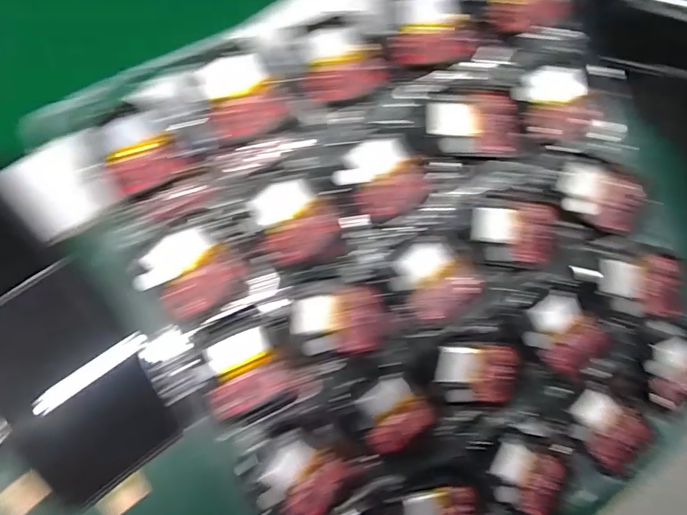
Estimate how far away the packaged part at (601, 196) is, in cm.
22.7
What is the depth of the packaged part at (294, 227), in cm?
20.7
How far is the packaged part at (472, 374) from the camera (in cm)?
22.2
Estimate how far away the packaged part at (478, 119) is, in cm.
22.2
